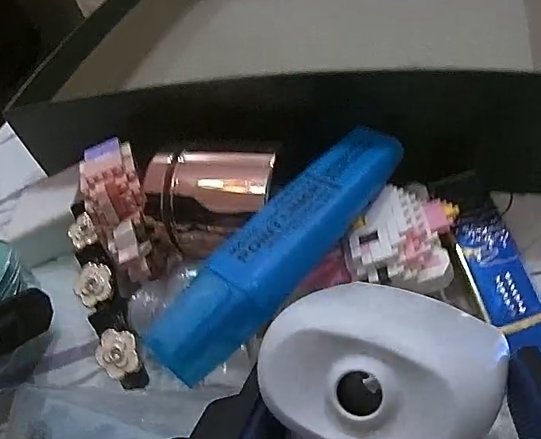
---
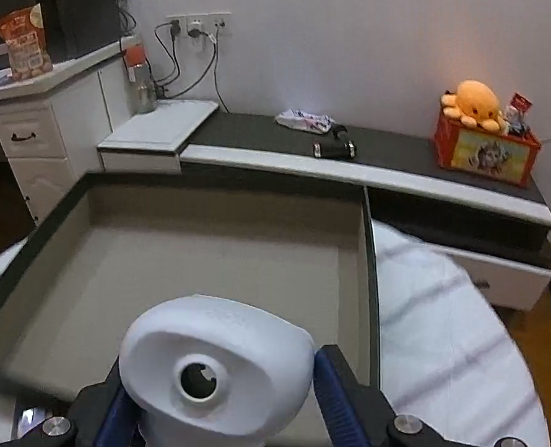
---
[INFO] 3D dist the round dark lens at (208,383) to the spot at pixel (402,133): 135 cm.
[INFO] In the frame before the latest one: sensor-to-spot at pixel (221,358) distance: 13 cm.
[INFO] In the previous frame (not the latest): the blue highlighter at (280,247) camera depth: 14 cm.
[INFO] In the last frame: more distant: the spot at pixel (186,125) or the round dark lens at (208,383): The spot at pixel (186,125).
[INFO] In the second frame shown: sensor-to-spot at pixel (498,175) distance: 106 cm.
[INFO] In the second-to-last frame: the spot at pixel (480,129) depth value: 15 cm.
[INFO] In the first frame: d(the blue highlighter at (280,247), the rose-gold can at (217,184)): 4 cm.
